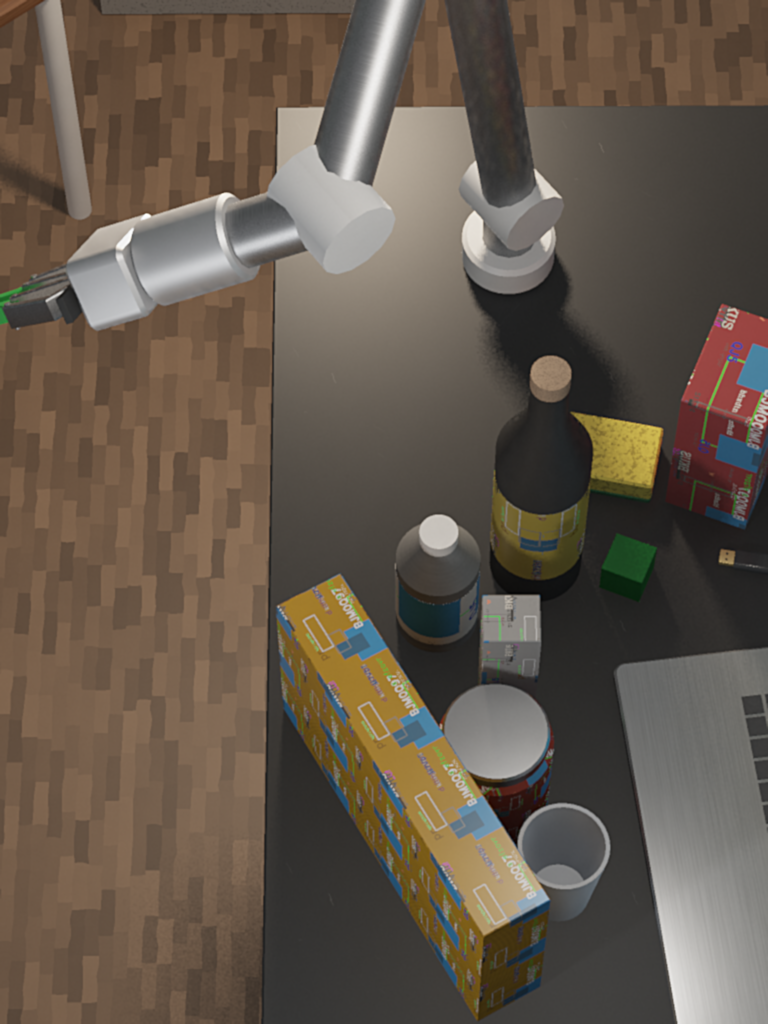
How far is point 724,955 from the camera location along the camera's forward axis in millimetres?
2412

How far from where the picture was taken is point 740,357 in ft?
8.163

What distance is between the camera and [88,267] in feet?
7.142

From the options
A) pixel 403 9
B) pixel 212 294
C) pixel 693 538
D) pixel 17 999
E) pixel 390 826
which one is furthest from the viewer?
pixel 212 294

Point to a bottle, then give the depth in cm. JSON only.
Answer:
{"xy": [541, 490], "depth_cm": 240.7}

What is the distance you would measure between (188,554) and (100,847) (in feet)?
1.200

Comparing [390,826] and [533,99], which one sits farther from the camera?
[533,99]

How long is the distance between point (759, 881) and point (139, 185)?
5.295ft

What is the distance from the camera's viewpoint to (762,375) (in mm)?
2480

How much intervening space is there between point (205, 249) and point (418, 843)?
46.9 centimetres

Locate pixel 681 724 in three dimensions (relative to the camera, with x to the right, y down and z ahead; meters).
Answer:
(0.238, 0.170, 2.505)

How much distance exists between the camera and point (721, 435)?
8.169 ft

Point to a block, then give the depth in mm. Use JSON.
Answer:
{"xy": [627, 567], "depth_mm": 2547}

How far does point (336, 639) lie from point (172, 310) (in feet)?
4.596

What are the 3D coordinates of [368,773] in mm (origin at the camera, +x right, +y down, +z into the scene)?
(-12, 195, 2341)

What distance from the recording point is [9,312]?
221.7 cm

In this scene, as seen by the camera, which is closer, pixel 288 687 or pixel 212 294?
pixel 288 687

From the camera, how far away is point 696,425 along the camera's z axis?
249.2 centimetres

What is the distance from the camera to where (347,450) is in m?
2.640
